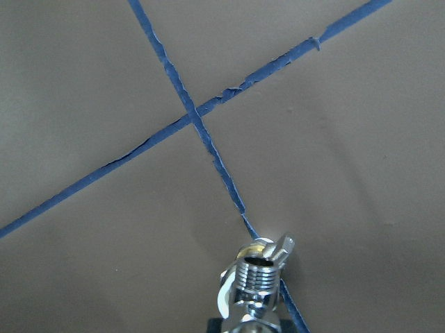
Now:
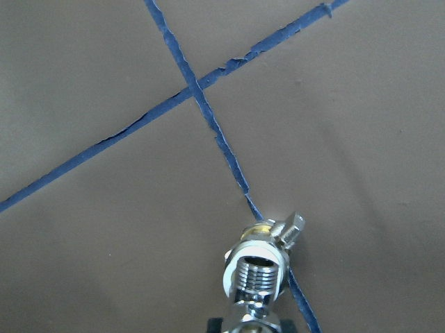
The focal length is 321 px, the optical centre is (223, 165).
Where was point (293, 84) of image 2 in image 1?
[285, 112]
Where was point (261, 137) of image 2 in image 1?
[256, 161]
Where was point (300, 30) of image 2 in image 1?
[291, 62]
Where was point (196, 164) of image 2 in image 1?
[196, 186]
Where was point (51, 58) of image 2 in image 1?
[60, 86]
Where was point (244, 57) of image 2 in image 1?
[239, 87]
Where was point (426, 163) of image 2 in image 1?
[410, 186]
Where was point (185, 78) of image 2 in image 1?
[185, 106]
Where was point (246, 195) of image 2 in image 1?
[242, 215]
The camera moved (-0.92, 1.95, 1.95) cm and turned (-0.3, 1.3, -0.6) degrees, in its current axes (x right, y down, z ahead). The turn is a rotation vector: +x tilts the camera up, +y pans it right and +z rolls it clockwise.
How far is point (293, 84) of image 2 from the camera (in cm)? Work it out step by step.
Match in image 1: (285, 112)
Lens distortion: small
Corrected for the turn = (285, 112) rotated by (0.3, -1.3, 0.6) degrees = (278, 111)
Parallax in y = 111 - 84 = 27 px
Pixels from centre = 111 - 165 = -54 px
Depth = (focal length · move down - pixels from centre · move ahead) / parallax = (321 · 1.95 - (-54) · 1.95) / 27 = (625.95 - (-105.3)) / 27 = 731.25 / 27 = 27.1 cm
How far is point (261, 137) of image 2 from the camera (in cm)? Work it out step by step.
Match in image 1: (256, 161)
Lens distortion: small
Corrected for the turn = (256, 161) rotated by (0.3, -1.3, 0.6) degrees = (249, 160)
Parallax in y = 160 - 137 = 23 px
Pixels from centre = 160 - 165 = -5 px
Depth = (focal length · move down - pixels from centre · move ahead) / parallax = (321 · 1.95 - (-5) · 1.95) / 23 = (625.95 - (-9.75)) / 23 = 635.7 / 23 = 27.6 cm
